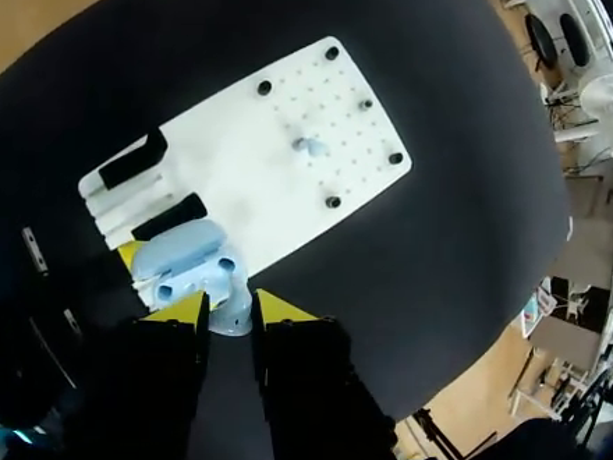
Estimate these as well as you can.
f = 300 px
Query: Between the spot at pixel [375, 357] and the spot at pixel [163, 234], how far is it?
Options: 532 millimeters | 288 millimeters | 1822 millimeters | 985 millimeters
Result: 288 millimeters
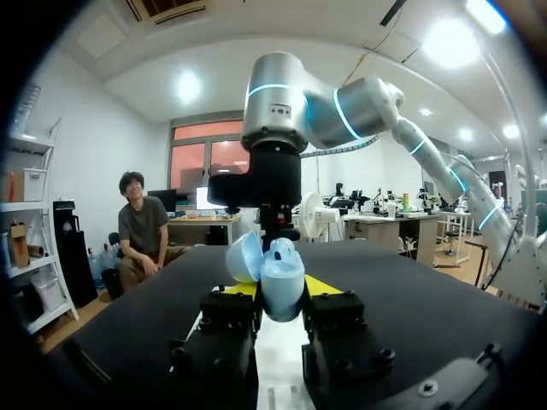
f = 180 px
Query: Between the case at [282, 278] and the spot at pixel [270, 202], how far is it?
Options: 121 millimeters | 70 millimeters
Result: 121 millimeters
